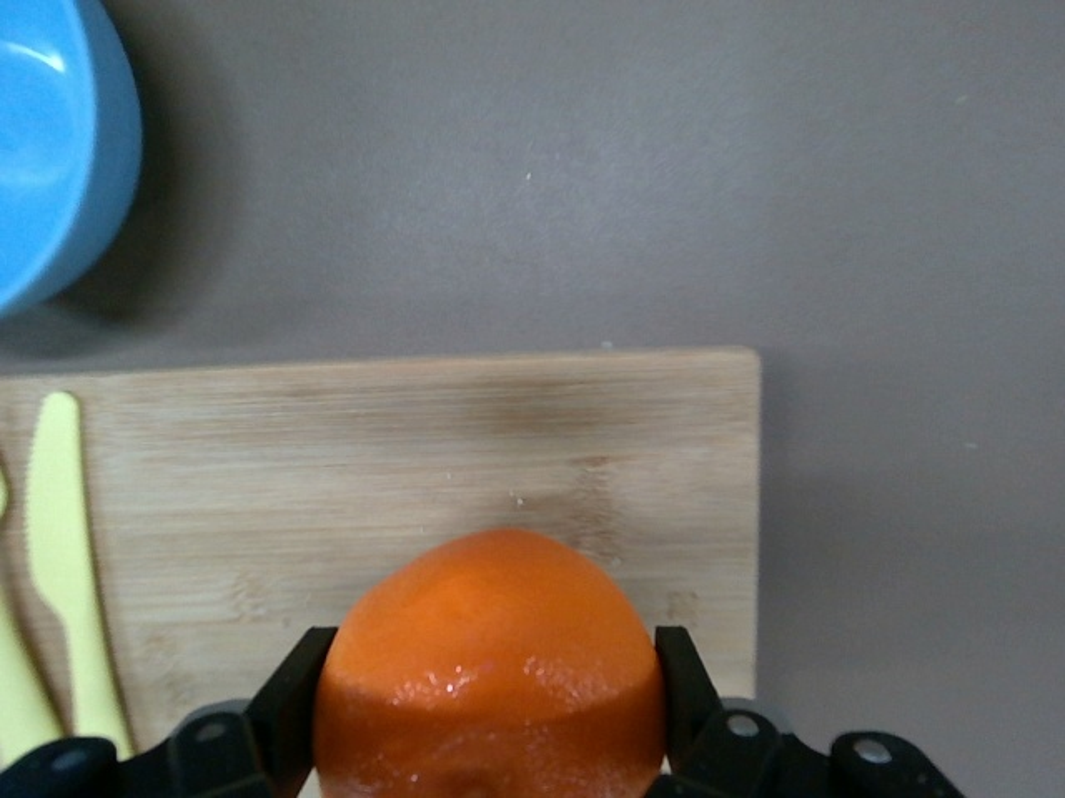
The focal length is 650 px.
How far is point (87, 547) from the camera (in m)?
0.222
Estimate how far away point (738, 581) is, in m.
0.226
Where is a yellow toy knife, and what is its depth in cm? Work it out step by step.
Location: (59, 549)
Endpoints: (31, 584), (96, 574)
Apparent size = sqrt((96 - 31)**2 + (584 - 574)**2) = 66 px
Physical size ~ 2.3 cm
Depth = focal length * physical size / apparent size = 650 * 2.3 / 66 = 22.7 cm
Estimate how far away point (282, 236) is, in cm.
22.0
